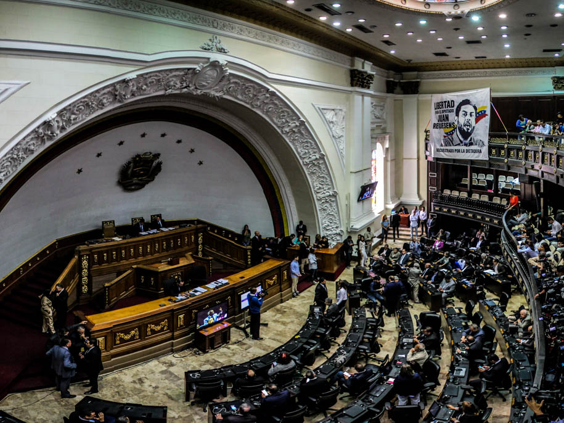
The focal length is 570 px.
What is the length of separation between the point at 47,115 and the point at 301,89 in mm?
8255

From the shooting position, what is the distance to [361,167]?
20.3 metres

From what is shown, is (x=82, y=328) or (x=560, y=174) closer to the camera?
(x=82, y=328)

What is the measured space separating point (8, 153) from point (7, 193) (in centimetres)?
350

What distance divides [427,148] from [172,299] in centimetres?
1470

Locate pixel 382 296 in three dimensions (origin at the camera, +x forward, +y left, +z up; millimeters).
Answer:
(14807, -2606, -2214)

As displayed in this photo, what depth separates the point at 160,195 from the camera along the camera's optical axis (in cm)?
1864

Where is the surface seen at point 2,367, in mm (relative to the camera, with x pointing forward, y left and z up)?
(10627, 5212, -2910)

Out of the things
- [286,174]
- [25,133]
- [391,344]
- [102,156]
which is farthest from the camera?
[286,174]

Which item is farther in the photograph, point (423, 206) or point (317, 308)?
point (423, 206)

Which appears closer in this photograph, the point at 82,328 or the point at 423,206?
the point at 82,328

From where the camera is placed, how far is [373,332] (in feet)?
40.4

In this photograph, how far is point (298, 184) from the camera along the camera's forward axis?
18.9 m

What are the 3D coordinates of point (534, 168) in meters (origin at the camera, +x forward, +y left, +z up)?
(16.57, -7.31, 1.24)

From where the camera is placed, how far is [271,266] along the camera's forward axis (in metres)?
15.7

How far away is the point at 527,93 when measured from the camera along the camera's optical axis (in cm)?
2342

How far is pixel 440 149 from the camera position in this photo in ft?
64.8

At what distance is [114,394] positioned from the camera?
10348 millimetres

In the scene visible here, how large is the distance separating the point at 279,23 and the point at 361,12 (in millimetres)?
2346

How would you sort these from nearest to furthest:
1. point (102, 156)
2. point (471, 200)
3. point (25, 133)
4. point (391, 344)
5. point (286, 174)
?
1. point (25, 133)
2. point (391, 344)
3. point (102, 156)
4. point (286, 174)
5. point (471, 200)

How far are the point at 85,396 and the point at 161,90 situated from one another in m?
6.86

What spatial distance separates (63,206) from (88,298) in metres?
2.63

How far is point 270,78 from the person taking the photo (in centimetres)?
1549
